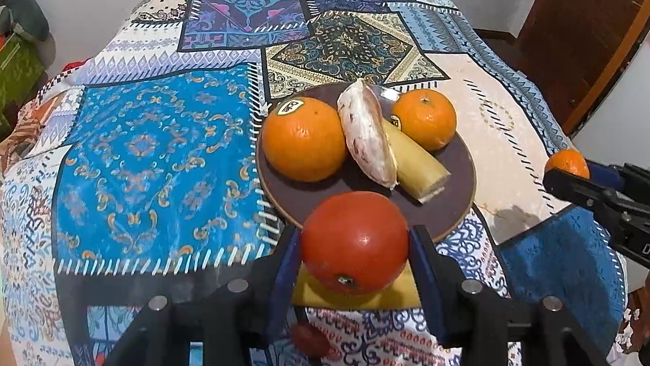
[INFO] object width the orange at pixel <303, 141>: 5.9 cm
[INFO] closest to lens, the brown plate or the red tomato: The red tomato
